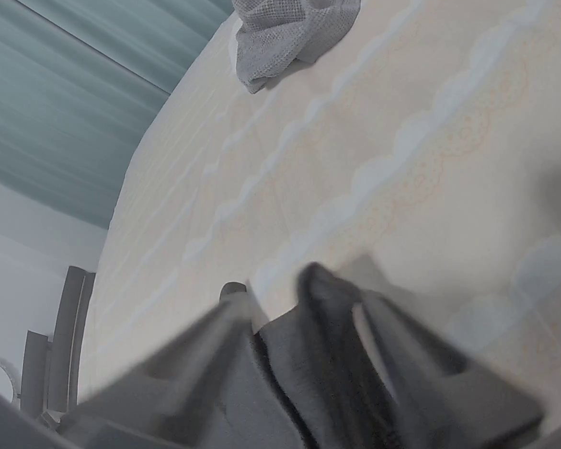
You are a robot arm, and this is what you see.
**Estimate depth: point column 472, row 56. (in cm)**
8.2 cm

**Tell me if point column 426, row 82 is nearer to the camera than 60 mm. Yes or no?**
no

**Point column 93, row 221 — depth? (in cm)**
202.3 cm

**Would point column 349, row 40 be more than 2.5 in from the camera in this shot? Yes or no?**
yes

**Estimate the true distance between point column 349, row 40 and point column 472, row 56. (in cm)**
10.8 cm

